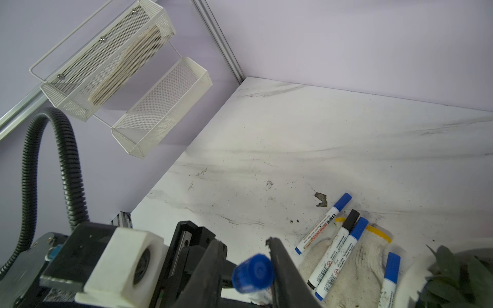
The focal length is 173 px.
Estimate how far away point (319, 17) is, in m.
0.372
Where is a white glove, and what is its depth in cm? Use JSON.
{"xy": [354, 269], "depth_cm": 26.3}
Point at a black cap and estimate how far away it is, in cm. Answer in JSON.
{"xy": [351, 217], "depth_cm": 29.0}
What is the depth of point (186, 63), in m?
0.602
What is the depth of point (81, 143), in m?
0.533
